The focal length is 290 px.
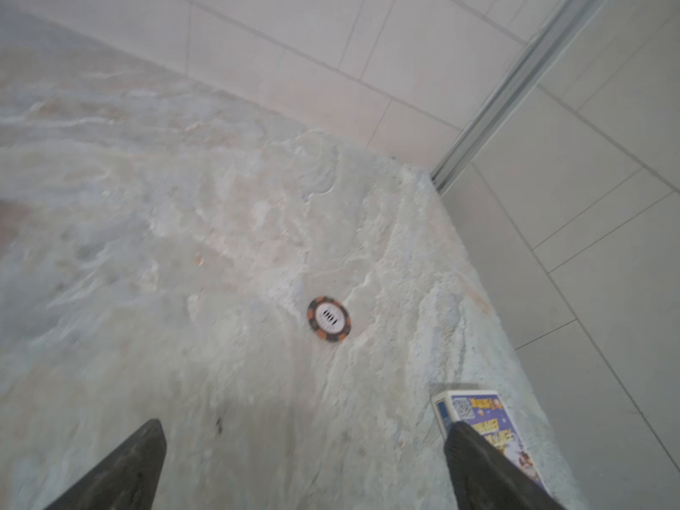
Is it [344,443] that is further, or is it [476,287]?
[476,287]

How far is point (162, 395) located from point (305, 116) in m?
0.424

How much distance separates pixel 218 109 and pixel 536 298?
0.455 meters

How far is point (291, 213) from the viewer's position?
307 millimetres

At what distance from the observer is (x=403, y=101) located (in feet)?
1.554

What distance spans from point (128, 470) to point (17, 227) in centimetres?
21.1

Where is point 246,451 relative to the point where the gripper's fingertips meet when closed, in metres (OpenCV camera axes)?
(-0.045, 0.053, 0.066)

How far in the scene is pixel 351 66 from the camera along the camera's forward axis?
432 millimetres

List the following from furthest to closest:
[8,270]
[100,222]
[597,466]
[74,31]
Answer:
[74,31], [597,466], [100,222], [8,270]

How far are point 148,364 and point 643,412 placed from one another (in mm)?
387

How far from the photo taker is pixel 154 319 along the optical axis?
17.9cm

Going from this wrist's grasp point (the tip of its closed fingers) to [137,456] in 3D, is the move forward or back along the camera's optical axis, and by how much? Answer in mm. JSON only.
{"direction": "back", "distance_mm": 22}

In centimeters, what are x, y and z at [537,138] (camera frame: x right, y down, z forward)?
(25.1, -13.9, 40.7)

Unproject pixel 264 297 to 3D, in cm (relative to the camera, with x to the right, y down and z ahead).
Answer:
(-6.3, 3.3, 22.8)

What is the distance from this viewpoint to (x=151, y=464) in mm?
78

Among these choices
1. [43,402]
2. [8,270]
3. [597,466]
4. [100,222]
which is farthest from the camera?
[597,466]

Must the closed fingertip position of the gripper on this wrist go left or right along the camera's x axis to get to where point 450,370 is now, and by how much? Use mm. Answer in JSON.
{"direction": "right", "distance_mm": 110}

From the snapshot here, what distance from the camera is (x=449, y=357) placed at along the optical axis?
0.283 meters

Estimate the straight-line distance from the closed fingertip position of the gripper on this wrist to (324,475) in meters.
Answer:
0.105

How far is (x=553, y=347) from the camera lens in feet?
1.090

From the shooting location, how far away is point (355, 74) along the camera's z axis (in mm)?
440

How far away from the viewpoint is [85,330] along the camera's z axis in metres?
0.156

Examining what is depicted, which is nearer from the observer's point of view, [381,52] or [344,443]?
[344,443]

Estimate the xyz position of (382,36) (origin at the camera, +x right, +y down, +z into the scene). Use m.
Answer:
(0.055, -0.279, 0.412)

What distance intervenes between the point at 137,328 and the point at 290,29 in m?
0.398

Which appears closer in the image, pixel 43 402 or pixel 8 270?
pixel 43 402

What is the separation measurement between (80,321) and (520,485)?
0.724 feet
